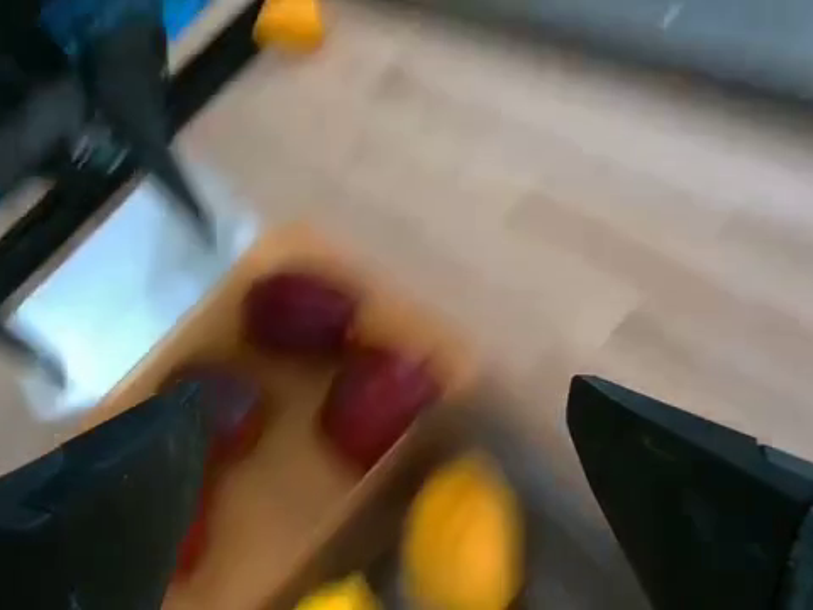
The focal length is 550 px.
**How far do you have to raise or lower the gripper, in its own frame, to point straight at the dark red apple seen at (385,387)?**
Down 9.0 centimetres.

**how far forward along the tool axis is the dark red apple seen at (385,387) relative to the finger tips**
17.0 centimetres.

